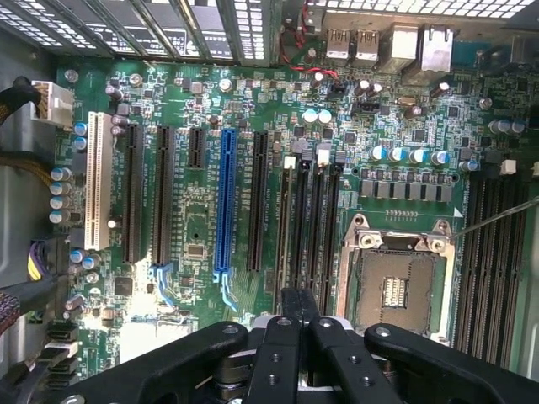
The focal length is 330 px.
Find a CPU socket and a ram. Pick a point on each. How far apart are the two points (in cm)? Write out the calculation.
CPU socket: at (395, 279), depth ≈ 22.1 cm
Ram: at (280, 222), depth ≈ 21.7 cm
Gap in the image plane ≈ 8.6 cm
Depth gap = 22.1 - 21.7 = 0.4 cm
Total distance = √(gap in the image plane² + depth gap²) = √(8.6² + 0.4²) = 8.6 cm
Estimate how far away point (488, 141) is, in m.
0.216
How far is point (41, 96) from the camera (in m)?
0.186
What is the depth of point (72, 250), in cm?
21.4
